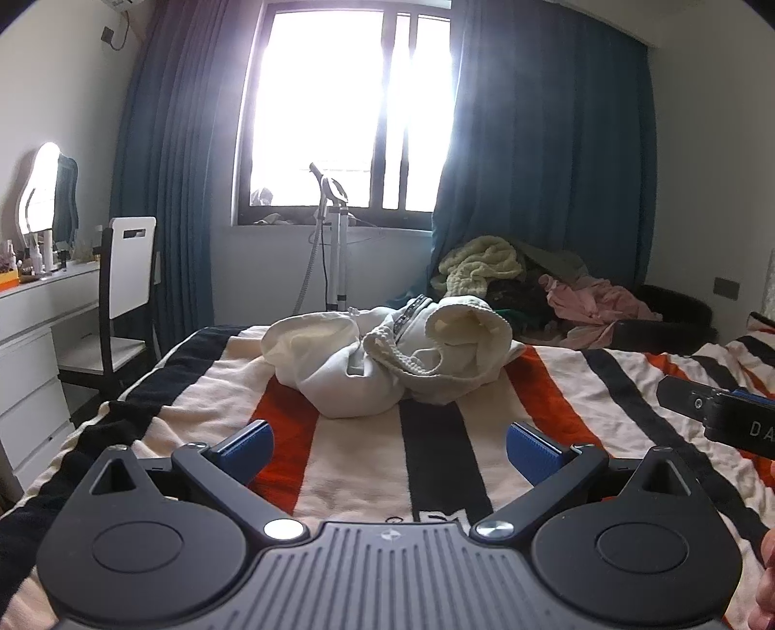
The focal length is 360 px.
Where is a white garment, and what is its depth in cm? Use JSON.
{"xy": [353, 364], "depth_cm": 50.7}
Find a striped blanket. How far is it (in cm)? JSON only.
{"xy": [412, 462], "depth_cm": 40.3}
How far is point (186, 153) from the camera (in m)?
1.536
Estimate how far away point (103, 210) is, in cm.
149.0
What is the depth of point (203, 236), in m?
1.701
